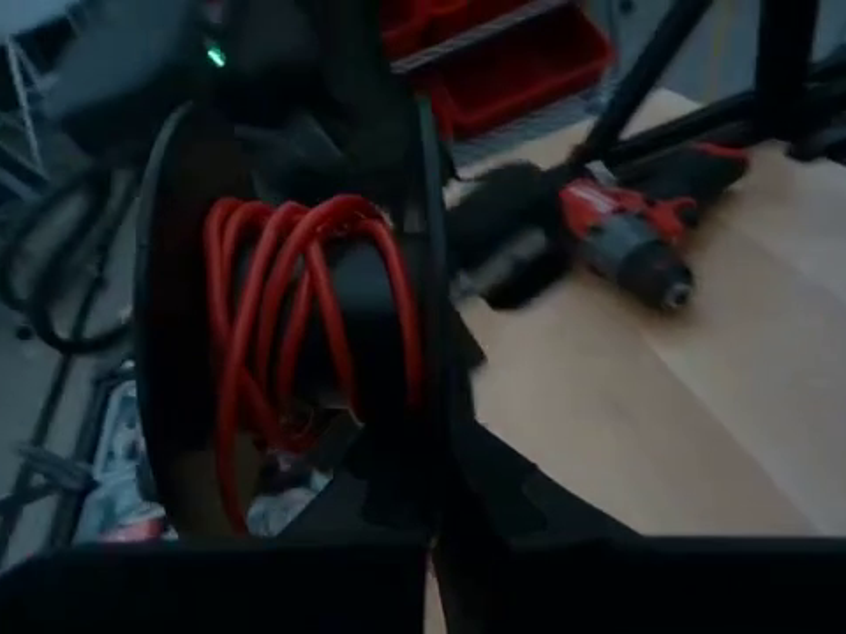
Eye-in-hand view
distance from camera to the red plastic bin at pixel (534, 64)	1.90 m
